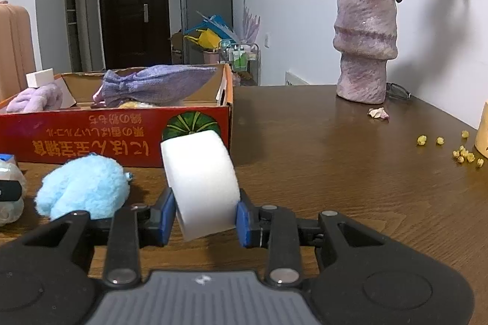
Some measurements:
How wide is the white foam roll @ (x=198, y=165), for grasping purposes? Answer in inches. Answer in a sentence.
The span of the white foam roll @ (x=198, y=165) from edge to edge is 1.1 in.

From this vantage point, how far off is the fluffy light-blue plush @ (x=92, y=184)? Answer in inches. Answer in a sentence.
Measured from the camera, the fluffy light-blue plush @ (x=92, y=184) is 8.1 in away.

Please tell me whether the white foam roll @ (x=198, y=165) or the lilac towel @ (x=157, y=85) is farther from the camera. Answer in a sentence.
Between the lilac towel @ (x=157, y=85) and the white foam roll @ (x=198, y=165), the one that lies farther from the camera is the lilac towel.

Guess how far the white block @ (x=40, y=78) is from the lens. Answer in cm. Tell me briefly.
The white block @ (x=40, y=78) sits 32.6 cm from the camera.

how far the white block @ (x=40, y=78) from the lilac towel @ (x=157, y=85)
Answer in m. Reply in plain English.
Straight-line distance, the white block @ (x=40, y=78) to the lilac towel @ (x=157, y=85): 0.174 m.

